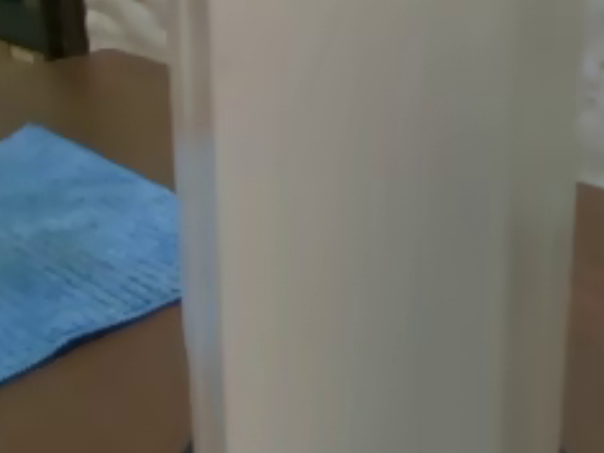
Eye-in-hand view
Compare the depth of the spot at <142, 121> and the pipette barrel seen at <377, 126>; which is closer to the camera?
The pipette barrel seen at <377, 126>.
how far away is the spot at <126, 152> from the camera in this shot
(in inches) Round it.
25 inches.
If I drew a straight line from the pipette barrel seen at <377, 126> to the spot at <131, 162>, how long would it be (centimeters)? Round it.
57 centimeters.
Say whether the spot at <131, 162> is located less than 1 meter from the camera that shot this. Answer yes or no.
Yes.
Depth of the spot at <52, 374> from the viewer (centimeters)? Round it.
39 centimeters.
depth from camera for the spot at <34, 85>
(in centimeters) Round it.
80 centimeters.
